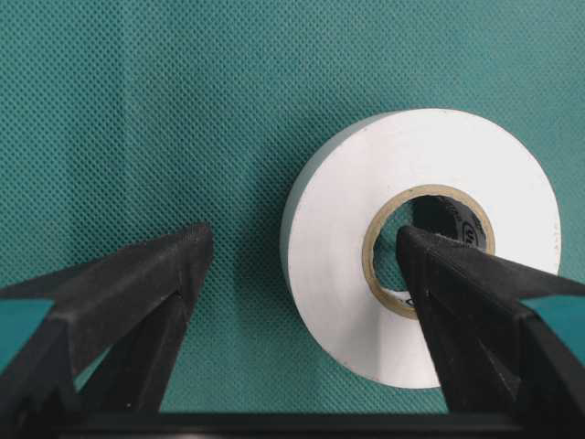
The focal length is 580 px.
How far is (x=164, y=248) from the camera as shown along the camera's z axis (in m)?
0.138

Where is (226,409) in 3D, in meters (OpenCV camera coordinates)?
(-0.017, 0.057, 0.172)

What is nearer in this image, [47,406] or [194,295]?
[47,406]

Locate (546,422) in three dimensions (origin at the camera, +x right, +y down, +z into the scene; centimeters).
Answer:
(3.8, 3.0, 8.3)

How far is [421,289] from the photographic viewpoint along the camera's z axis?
0.481 feet

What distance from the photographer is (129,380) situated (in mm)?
128

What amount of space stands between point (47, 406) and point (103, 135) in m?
0.084

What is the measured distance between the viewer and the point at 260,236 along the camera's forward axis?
16.5 cm

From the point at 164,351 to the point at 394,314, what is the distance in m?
0.060

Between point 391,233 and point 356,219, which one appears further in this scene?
point 391,233

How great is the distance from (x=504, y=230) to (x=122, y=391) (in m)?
0.103

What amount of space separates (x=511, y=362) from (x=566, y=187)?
0.335ft

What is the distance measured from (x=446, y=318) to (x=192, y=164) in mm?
77

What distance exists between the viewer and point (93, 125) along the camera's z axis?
15.4 cm

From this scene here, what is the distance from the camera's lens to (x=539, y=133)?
0.568ft

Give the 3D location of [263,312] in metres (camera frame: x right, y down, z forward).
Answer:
(-0.006, 0.028, 0.168)

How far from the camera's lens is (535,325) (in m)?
0.089

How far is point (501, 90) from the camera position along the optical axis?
0.169 meters

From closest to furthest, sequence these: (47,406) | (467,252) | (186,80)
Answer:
1. (47,406)
2. (467,252)
3. (186,80)

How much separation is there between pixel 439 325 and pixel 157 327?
66 millimetres

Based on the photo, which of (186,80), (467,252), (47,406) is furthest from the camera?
(186,80)

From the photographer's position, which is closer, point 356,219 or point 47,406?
point 47,406

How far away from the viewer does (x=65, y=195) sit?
155mm
